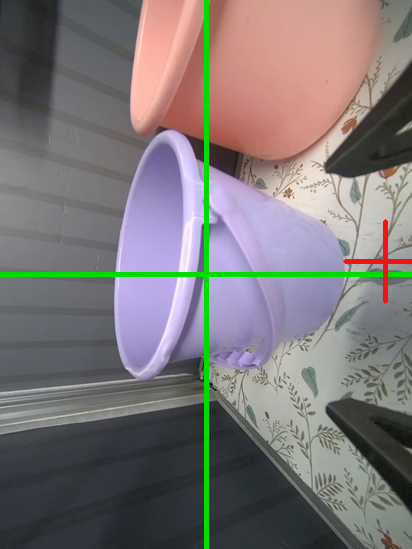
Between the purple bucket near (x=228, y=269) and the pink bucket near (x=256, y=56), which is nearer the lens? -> The purple bucket is closer.
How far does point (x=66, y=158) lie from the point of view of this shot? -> Close to 34.5 cm.
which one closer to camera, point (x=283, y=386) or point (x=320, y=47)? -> point (x=320, y=47)
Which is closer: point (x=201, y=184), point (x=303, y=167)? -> Point (x=201, y=184) sits closer.
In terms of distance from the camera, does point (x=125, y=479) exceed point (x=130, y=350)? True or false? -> True.
